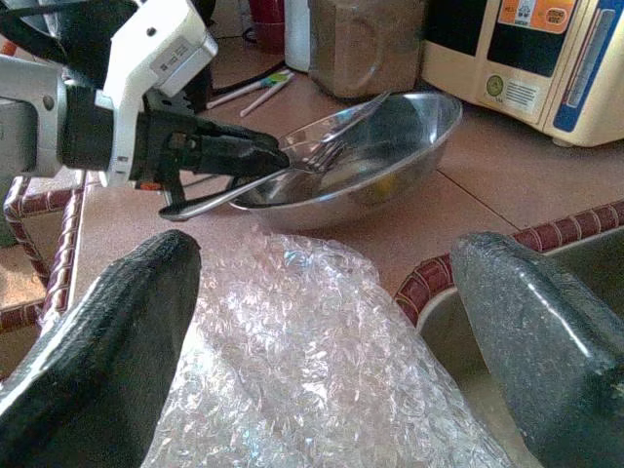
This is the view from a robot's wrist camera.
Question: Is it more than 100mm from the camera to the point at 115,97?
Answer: Yep

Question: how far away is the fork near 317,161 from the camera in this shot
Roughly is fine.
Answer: The depth of the fork near 317,161 is 316mm.

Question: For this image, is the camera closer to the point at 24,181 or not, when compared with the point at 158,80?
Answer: Nope

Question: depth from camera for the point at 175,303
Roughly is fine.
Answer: Along the camera's viewing axis, the point at 175,303 is 81mm out.

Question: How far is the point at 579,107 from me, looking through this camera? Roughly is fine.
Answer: Along the camera's viewing axis, the point at 579,107 is 312mm out.

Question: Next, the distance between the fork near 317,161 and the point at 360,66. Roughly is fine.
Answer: As the crow flies, the fork near 317,161 to the point at 360,66 is 180mm.

